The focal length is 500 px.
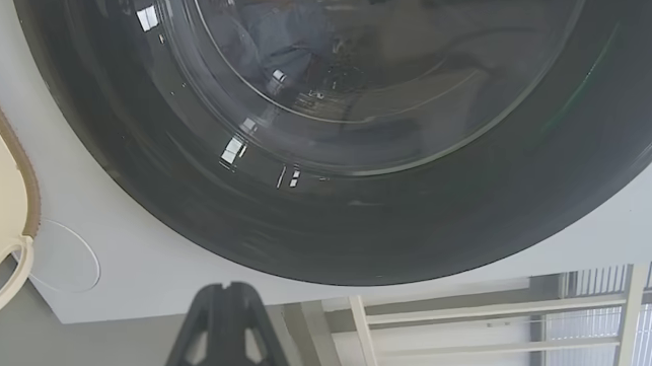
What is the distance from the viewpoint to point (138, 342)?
0.757 metres

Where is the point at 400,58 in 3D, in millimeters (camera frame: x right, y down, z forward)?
(55, -95, 397)

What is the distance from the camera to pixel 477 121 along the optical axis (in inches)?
15.47

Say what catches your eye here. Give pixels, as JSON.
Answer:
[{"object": "clothes", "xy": [286, 43]}]

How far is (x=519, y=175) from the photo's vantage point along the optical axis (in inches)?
15.20

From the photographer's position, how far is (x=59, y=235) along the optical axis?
1.565ft

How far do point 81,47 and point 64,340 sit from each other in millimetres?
430

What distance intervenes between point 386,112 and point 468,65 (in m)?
0.068

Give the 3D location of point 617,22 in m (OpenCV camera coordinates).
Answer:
(0.179, -0.099, 0.340)

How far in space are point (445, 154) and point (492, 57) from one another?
0.075 m

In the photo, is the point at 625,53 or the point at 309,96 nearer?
the point at 625,53

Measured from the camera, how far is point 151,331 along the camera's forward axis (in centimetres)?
80.3

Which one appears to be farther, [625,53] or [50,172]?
[50,172]

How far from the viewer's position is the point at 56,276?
51.2cm

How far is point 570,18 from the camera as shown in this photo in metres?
0.351

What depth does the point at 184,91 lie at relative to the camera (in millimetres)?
380

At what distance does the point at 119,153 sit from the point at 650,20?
1.199 feet
